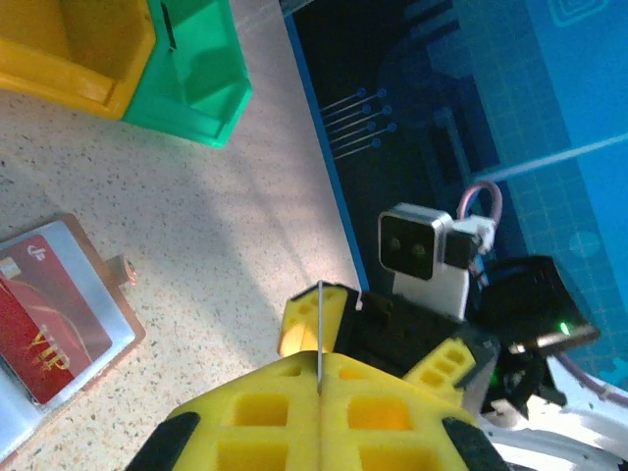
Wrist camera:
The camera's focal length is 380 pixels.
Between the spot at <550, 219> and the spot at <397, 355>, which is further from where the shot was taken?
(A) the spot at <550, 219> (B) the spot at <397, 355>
(A) the spot at <550, 219>
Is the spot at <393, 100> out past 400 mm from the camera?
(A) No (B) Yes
(B) Yes
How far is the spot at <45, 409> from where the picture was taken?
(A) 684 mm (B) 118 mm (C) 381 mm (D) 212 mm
(D) 212 mm
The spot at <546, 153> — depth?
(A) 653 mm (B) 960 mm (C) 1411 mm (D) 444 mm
(A) 653 mm
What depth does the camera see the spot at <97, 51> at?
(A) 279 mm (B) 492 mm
(A) 279 mm
